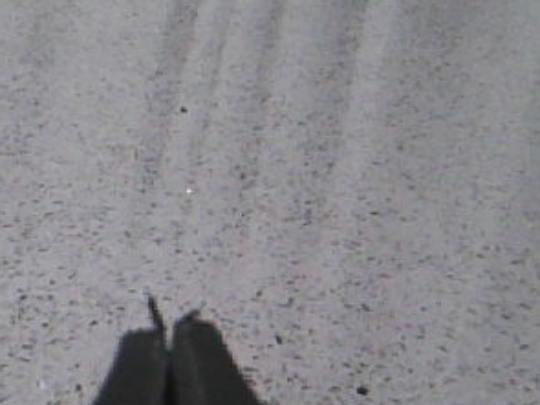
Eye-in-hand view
Prompt: Quick one: the spot at <500, 240> or the spot at <52, 66>, which is farther out from the camera?
Response: spot at <52, 66>

Prompt: Quick one: the spot at <198, 383> or the spot at <231, 145>, which is farther out from the camera?
Response: spot at <231, 145>

Prompt: Quick one: the spot at <416, 123> or the spot at <495, 257>, which is farther out from the camera?
Response: spot at <416, 123>

Prompt: Tell me how far into the scene the spot at <235, 286> sits, measured from the camera. Answer in centimeters.
Response: 27.4

Prompt: Work out how far the spot at <495, 257> is from the spot at <52, 66>. Answer in centimeters.
Response: 21.4

